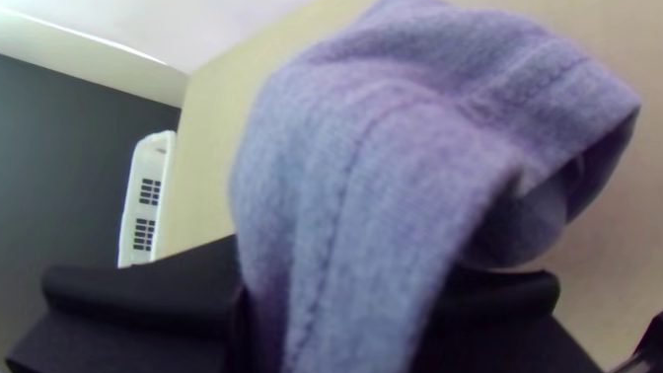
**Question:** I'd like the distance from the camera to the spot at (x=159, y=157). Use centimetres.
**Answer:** 92.9 cm

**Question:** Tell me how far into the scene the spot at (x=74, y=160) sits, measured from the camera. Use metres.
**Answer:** 1.164 m

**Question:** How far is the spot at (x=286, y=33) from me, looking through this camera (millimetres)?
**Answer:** 398 mm

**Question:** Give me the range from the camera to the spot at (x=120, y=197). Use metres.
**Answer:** 1.327 m

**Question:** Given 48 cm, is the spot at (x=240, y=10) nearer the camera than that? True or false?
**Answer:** False

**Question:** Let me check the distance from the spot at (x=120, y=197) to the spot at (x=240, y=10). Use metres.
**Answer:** 1.141 m

